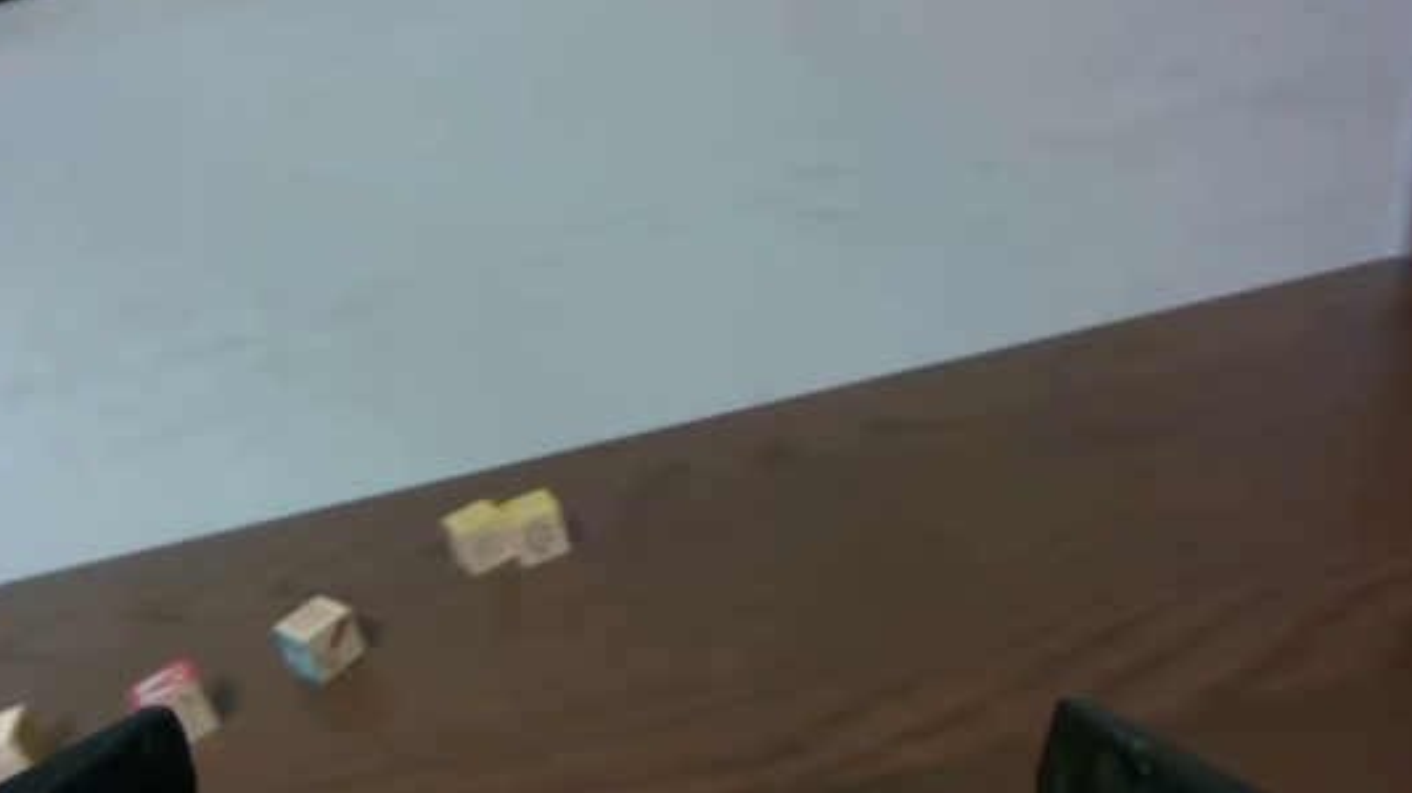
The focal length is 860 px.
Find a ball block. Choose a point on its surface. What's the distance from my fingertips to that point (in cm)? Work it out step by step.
Where the fingertips would meet: pixel (595, 779), depth ≈ 9.5 cm
Ball block: pixel (178, 675), depth ≈ 42.8 cm
Ahead = object depth − fingertip depth = 42.8 − 9.5 = 33.3 cm
Right of the fingertips ≈ -21.0 cm
Down from the fingertips ≈ 7.1 cm
Total distance = √(ahead² + right² + down²) = √(33.3² + (-21.0)² + 7.1²) = 40.0 cm
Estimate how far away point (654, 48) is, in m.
0.516
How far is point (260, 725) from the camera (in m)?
0.428
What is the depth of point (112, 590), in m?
0.605
